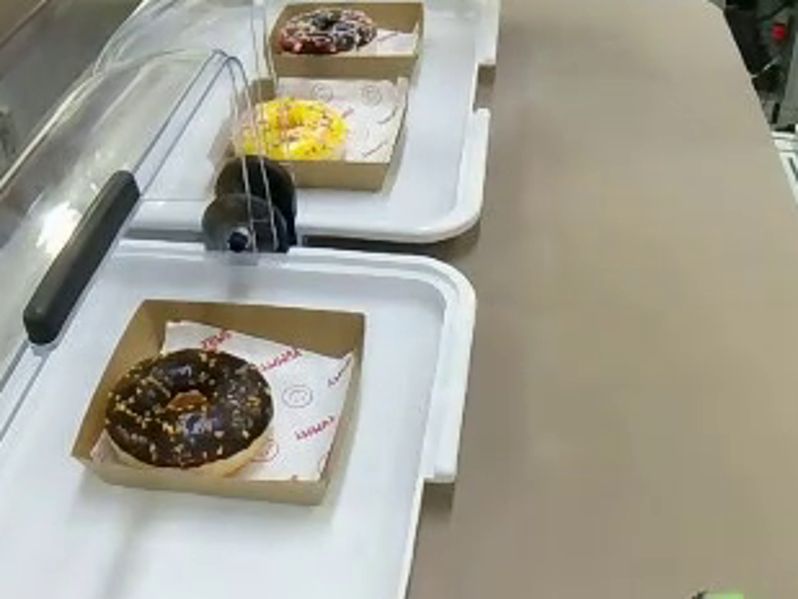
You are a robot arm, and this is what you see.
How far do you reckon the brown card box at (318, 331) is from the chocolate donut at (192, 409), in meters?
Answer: Roughly 0.095 m.
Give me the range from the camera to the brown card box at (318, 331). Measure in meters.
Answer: About 0.561 m from the camera.
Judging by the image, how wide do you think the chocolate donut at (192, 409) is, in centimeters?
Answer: I'd say 9.0 cm.
